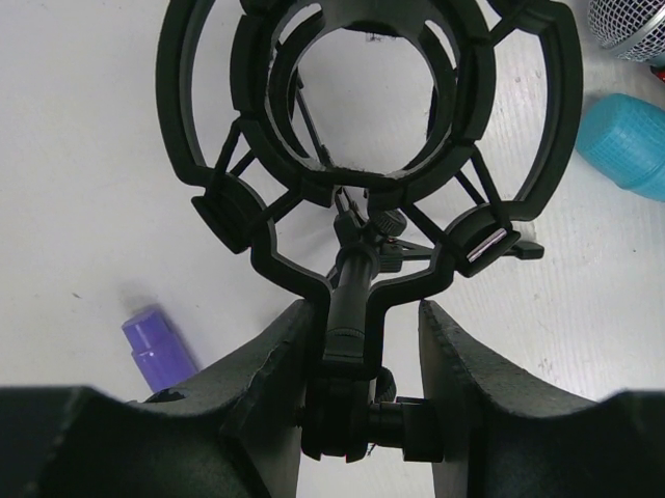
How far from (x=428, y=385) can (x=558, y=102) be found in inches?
3.30

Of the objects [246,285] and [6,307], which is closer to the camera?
[246,285]

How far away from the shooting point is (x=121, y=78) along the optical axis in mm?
284

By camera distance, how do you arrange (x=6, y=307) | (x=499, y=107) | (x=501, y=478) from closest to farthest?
1. (x=501, y=478)
2. (x=499, y=107)
3. (x=6, y=307)

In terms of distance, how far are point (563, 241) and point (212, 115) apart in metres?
0.24

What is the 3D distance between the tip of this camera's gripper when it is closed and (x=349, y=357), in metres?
0.04

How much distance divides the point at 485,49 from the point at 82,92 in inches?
10.76

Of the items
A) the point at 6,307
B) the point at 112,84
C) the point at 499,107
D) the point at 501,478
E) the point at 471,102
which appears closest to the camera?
the point at 501,478

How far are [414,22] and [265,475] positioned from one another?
3.95 inches

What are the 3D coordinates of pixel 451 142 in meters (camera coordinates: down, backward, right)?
(-0.025, -0.103, 0.028)

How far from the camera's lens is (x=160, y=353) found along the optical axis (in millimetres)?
322

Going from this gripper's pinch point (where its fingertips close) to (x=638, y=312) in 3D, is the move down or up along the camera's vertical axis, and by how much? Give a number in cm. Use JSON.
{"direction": "down", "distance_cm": 2.4}

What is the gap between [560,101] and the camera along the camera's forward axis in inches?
4.06

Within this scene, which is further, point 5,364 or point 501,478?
point 5,364

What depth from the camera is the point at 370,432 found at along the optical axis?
0.11 meters

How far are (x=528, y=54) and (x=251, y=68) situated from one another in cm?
20.8

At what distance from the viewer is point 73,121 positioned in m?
0.30

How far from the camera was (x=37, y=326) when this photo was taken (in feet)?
1.17

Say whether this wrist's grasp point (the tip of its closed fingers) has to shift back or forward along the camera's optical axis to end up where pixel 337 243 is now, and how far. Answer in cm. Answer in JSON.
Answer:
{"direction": "forward", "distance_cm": 15.2}

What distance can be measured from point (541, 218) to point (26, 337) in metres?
0.39

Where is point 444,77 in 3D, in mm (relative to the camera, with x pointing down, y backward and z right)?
(-42, -108, 27)

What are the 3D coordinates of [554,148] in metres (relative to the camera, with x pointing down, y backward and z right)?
(-0.025, -0.106, 0.055)

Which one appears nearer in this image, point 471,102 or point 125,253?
point 471,102

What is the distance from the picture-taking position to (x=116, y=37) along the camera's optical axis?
0.28m

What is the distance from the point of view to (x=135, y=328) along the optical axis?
319 millimetres

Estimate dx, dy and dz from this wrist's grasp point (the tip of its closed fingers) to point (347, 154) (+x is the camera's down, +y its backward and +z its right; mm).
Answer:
(-79, -132, -3)

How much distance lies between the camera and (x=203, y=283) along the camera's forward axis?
0.33 metres
